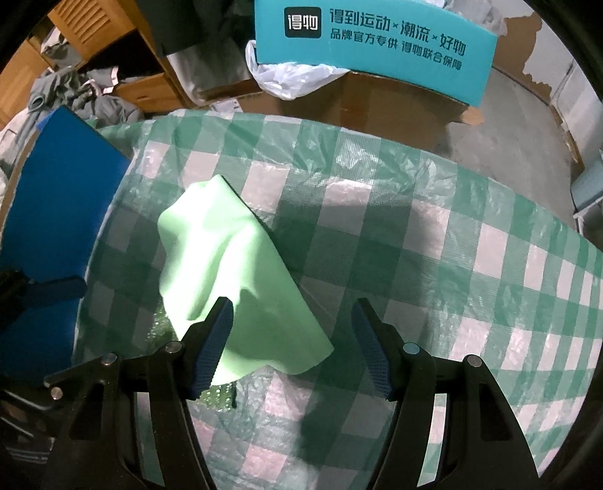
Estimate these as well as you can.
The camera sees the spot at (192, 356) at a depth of 6.9 cm.
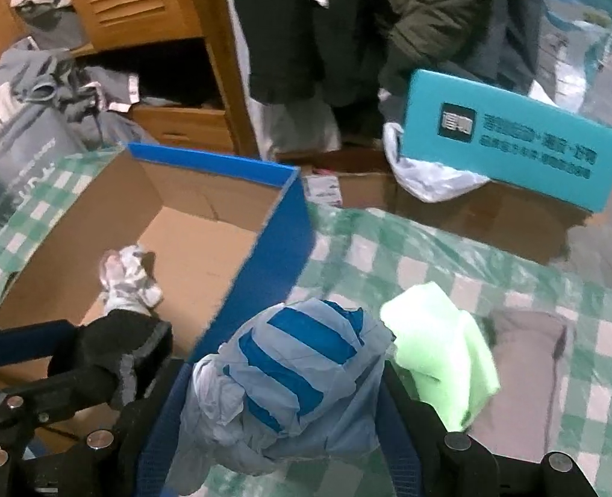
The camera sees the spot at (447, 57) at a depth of 44.1 cm.
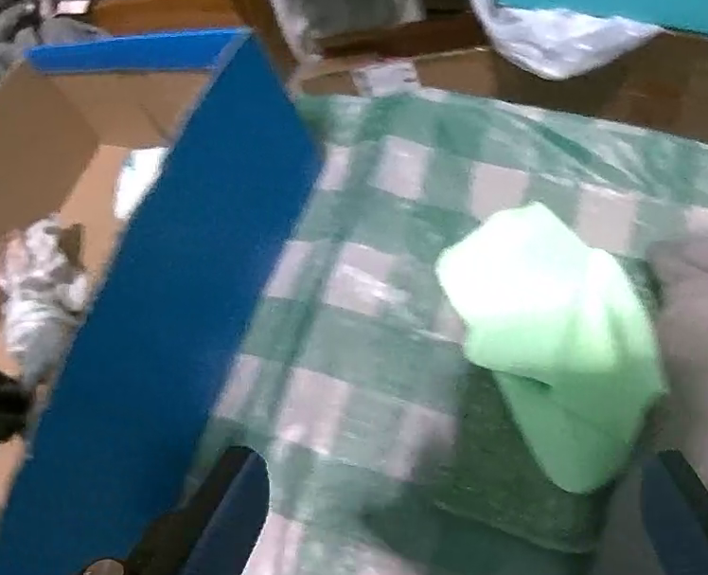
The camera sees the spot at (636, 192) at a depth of 27.4 cm.
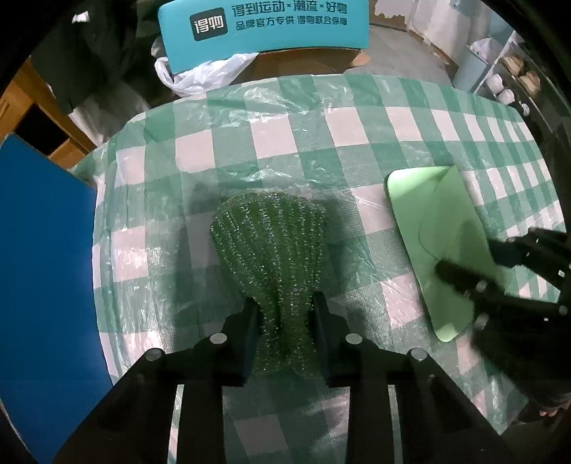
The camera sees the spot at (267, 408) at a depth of 10.7 cm.
